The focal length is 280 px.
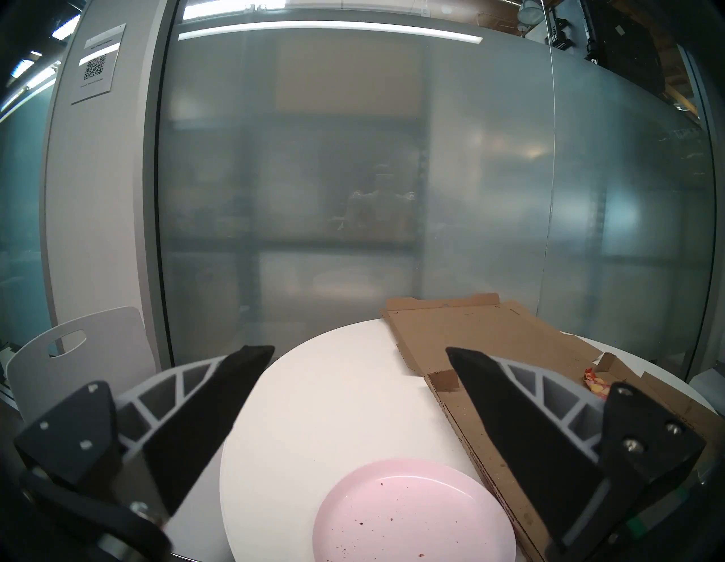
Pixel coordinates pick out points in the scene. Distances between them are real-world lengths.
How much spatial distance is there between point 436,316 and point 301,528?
27.08 inches

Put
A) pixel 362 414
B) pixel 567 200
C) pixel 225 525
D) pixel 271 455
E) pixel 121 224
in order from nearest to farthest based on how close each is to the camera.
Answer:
pixel 225 525 → pixel 271 455 → pixel 362 414 → pixel 121 224 → pixel 567 200

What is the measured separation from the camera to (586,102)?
32.15 inches

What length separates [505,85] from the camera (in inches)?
31.99

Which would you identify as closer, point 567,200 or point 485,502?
point 485,502

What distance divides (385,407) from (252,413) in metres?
0.206

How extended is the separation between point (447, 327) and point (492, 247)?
367 mm

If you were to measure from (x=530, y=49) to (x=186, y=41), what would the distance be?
1.199 metres

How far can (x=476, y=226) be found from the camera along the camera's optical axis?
91.1 centimetres

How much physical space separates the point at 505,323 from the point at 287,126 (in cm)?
89.5

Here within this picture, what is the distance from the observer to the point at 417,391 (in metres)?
0.471

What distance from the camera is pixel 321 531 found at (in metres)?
0.224

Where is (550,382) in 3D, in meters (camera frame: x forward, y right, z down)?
(0.072, 0.054, 0.030)

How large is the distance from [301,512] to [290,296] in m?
0.748

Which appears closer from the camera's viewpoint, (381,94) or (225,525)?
(225,525)

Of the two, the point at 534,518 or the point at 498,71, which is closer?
the point at 534,518

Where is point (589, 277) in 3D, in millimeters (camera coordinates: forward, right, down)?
(952, 879, -9)

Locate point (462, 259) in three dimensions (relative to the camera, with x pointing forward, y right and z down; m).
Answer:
(0.934, 0.351, -0.070)

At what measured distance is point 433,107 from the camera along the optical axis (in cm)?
83.0

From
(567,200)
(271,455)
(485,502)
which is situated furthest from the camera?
(567,200)

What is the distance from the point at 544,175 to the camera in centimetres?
87.6

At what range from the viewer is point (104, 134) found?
733 mm

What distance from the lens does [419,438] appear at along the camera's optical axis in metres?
0.362
